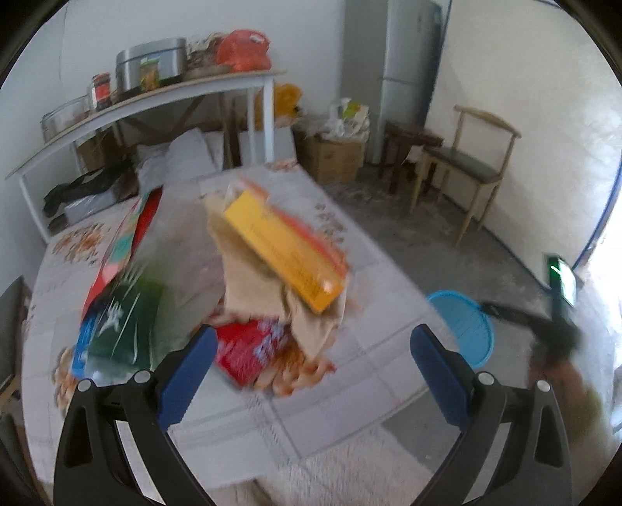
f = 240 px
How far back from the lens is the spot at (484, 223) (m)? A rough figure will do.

1.23 meters

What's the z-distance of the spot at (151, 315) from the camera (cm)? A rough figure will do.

20 centimeters

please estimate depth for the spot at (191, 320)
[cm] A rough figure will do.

24 centimeters

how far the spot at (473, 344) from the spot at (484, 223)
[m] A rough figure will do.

1.04 meters

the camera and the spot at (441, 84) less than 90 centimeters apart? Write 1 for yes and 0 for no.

0

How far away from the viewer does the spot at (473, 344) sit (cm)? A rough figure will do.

57 centimeters

